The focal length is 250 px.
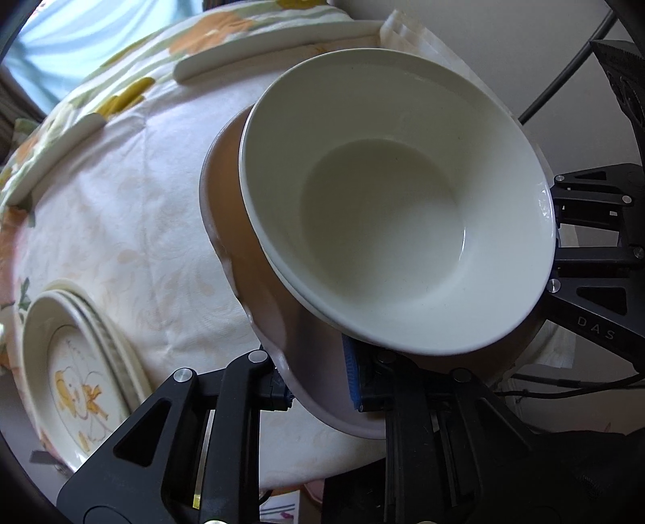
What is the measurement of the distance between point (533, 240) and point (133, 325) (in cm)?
24.7

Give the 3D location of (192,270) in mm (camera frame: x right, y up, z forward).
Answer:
(-92, -16, 159)

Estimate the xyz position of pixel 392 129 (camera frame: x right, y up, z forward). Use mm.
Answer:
(35, 60, 113)

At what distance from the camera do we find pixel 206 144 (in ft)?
0.621

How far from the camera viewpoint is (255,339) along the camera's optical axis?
5.87 inches

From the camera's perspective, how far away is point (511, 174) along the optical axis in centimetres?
8.5

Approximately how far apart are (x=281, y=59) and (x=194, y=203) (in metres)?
0.194

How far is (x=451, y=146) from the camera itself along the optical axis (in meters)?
0.106

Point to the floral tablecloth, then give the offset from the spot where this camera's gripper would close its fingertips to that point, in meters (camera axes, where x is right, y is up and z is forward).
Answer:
(133, 210), offset (-0.164, 0.067, 0.038)

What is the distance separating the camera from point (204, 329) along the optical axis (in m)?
0.148

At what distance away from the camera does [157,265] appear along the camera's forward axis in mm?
157

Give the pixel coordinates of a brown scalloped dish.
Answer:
[266, 290]

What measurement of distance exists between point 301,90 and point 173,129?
18.3 centimetres

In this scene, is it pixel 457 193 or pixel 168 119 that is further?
pixel 168 119

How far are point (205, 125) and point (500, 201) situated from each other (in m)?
0.237

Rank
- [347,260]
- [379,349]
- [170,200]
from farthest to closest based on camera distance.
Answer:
[170,200] → [347,260] → [379,349]

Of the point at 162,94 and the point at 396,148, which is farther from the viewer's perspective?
the point at 162,94

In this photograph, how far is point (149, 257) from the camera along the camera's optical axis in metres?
0.158

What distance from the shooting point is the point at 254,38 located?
0.193 metres
